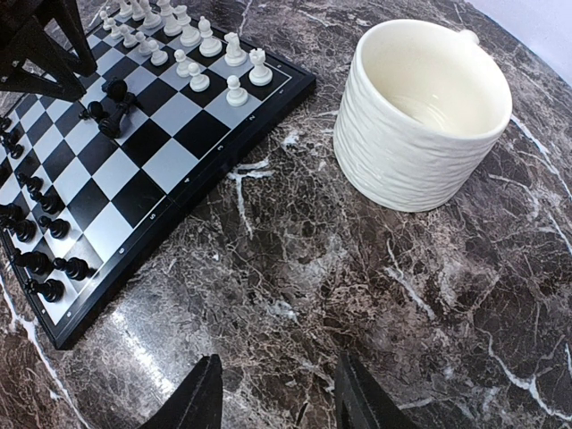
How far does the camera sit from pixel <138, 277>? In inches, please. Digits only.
7.7
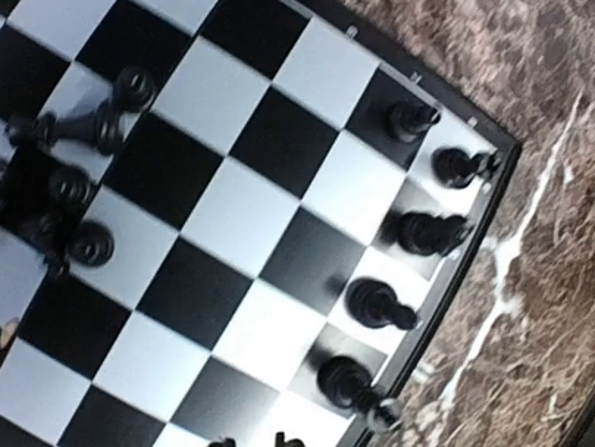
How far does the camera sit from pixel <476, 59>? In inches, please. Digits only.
8.7
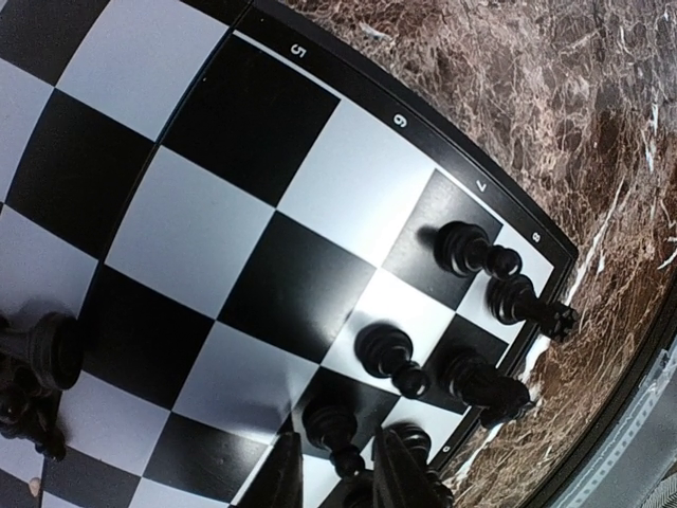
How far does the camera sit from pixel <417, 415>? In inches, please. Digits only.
4.4
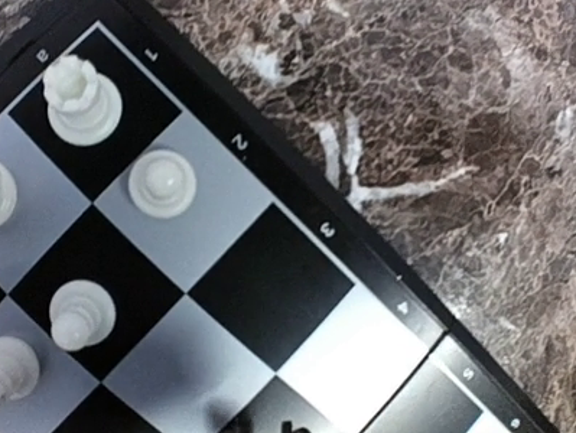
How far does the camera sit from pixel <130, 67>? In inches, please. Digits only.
4.5
